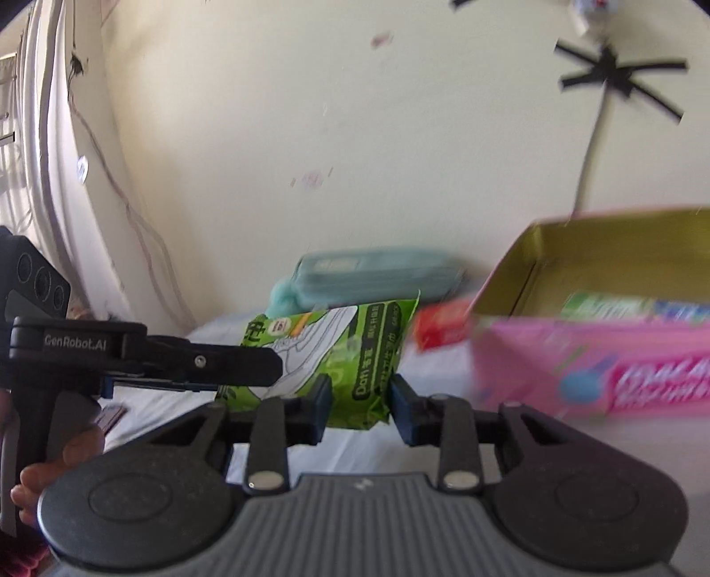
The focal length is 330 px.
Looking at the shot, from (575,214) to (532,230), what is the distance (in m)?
0.07

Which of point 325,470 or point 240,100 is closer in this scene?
point 325,470

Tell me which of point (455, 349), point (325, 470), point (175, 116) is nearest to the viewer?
point (325, 470)

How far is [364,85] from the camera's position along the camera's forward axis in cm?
41.5

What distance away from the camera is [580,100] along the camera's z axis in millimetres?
303

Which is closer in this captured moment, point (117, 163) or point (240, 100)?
point (240, 100)

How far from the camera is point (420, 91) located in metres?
0.39

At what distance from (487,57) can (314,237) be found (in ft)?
1.34

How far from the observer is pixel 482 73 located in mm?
344

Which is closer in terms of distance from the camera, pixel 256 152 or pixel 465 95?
pixel 465 95

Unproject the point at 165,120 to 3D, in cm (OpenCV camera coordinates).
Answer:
(-46.8, -43.7, 58.8)

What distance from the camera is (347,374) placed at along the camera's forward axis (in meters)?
0.13

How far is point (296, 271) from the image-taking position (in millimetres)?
427

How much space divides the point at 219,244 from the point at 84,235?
1.615ft

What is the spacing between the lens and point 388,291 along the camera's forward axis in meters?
0.41

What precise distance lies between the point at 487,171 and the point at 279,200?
0.36 meters

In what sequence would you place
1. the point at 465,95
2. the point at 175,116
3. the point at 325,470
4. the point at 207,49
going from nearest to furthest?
the point at 325,470, the point at 465,95, the point at 207,49, the point at 175,116

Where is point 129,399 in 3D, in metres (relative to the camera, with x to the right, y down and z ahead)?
(-0.391, 0.158, 0.435)

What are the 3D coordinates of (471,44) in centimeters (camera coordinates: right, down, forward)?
(14.7, -35.6, 32.8)

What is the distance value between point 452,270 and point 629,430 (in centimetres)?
31.6

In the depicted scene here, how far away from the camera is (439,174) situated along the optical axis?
1.435 feet

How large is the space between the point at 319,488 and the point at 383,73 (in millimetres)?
507

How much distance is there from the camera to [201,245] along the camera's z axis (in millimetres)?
701
